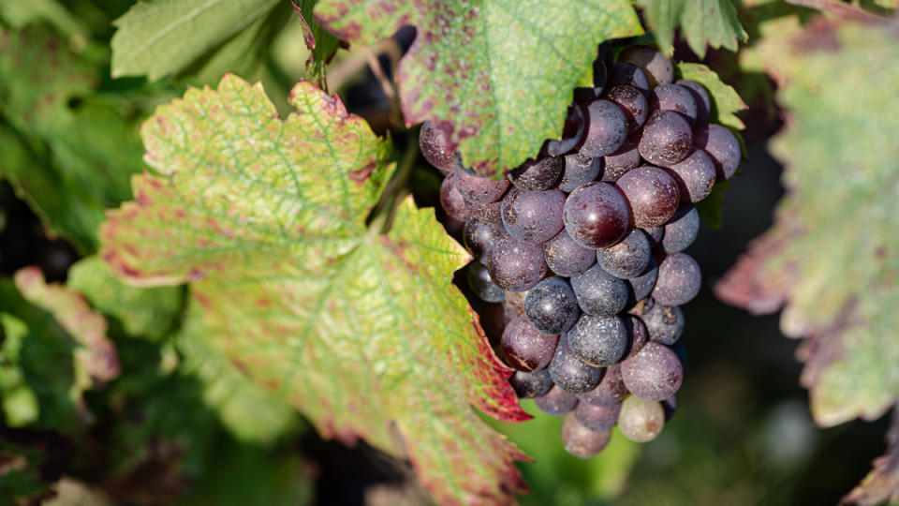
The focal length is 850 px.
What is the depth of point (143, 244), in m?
0.257
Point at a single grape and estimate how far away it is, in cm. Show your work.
Pixel: (596, 215)
Edges: (566, 200), (626, 230)
Size in the image = √((626 − 566)² + (230 − 200)²) = 67 px
True size ≈ 1.6 cm
Depth = focal length × true size / size in the image = 850 × 1.6 / 67 = 20.3 cm
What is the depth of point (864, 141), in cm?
25.0
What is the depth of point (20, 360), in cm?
27.8
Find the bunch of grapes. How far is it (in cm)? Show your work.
Pixel: (597, 245)
Edges: (567, 448), (626, 49)
Size in the image = √((626 − 567)² + (448 − 49)²) = 403 px
True size ≈ 10.0 cm
Depth = focal length × true size / size in the image = 850 × 10.0 / 403 = 21.1 cm
